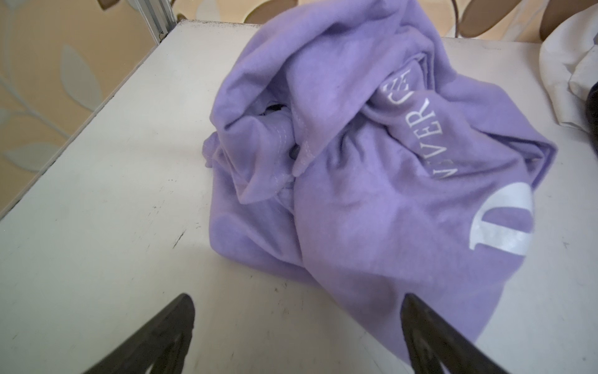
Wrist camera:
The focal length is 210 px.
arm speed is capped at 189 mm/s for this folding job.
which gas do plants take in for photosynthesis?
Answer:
carbon dioxide
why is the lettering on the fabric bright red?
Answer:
it's not red, it's white
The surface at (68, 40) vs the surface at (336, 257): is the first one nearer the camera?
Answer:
No
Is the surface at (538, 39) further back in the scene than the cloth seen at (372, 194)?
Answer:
Yes
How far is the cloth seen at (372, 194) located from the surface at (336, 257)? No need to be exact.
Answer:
~4 cm
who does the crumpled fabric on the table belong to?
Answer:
can't tell from a photo
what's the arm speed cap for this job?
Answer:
the arm speed is capped at 189 mm/s.
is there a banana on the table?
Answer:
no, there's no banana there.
